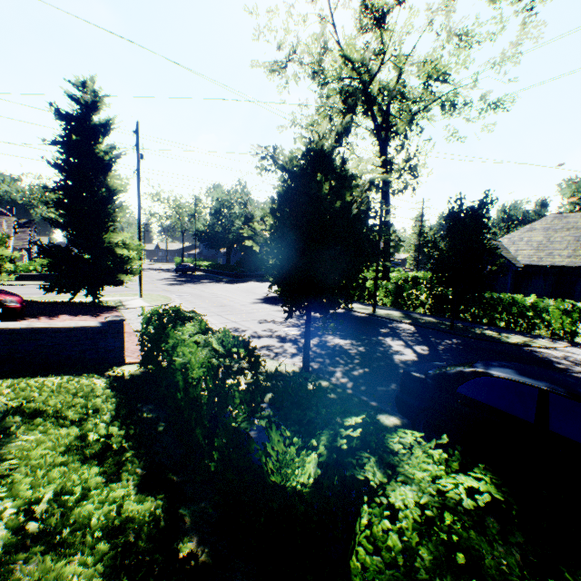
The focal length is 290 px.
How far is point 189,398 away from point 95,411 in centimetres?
183

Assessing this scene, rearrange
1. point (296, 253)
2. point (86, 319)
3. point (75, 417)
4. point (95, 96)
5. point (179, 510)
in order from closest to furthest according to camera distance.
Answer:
point (179, 510) < point (75, 417) < point (296, 253) < point (86, 319) < point (95, 96)

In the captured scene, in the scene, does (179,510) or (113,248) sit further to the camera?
(113,248)

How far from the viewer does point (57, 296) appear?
64.2 feet

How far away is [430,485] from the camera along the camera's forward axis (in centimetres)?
212

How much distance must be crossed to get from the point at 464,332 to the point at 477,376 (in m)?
10.4

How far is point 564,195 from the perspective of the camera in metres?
67.9

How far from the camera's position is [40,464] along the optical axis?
3.12 meters

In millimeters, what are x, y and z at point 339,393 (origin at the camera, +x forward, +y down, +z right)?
(6969, 2472, 1187)

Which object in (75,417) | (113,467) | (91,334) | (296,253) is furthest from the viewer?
(91,334)

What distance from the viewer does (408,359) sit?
9930 mm

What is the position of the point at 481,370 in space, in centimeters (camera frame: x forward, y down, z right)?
(462, 128, 304)

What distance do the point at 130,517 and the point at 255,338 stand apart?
8.83m

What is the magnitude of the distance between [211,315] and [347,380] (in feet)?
32.0

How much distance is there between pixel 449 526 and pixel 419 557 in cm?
95

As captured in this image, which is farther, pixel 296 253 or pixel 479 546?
pixel 296 253

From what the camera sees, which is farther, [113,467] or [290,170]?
[290,170]

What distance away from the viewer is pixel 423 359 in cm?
989

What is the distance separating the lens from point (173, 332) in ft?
19.2

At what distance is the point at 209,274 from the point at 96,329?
3979 centimetres

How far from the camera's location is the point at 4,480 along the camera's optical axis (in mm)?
2865

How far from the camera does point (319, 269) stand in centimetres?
634

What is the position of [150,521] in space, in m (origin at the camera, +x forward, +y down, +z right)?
(3.07, 2.44, -1.48)
